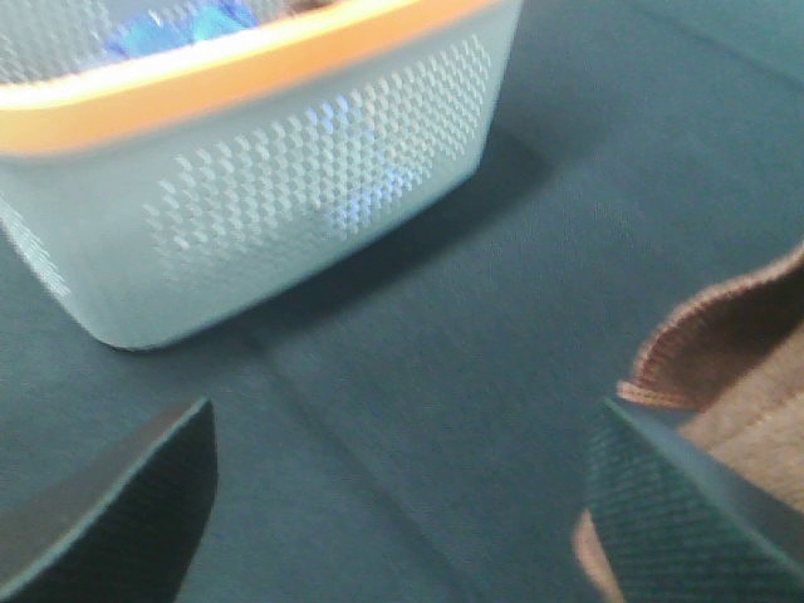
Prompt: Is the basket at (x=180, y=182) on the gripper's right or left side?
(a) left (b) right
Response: (a)

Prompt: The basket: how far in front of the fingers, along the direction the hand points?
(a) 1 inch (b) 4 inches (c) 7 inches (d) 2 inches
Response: (c)

